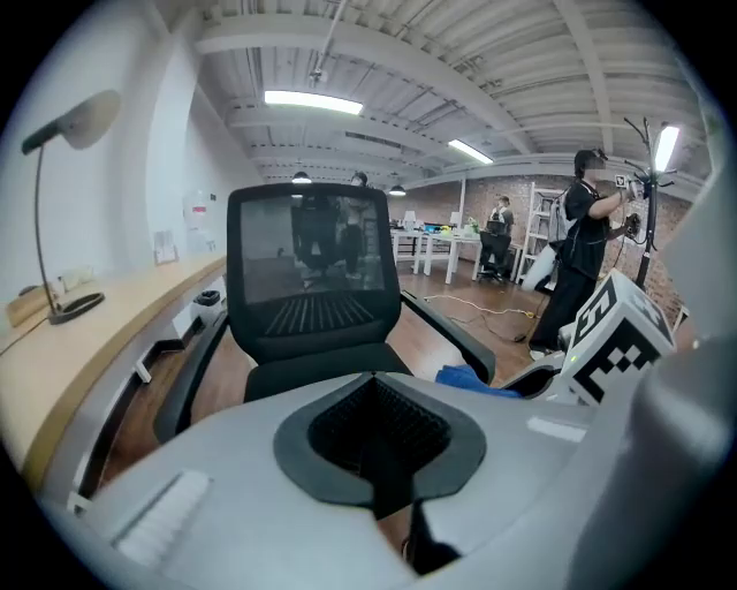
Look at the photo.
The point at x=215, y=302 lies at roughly one hundred twenty-eight centimetres from the camera.
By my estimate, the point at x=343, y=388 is nine centimetres from the camera.
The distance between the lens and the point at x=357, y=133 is two hundred seventy-seven centimetres.
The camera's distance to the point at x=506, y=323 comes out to one hundred fifty-eight centimetres.
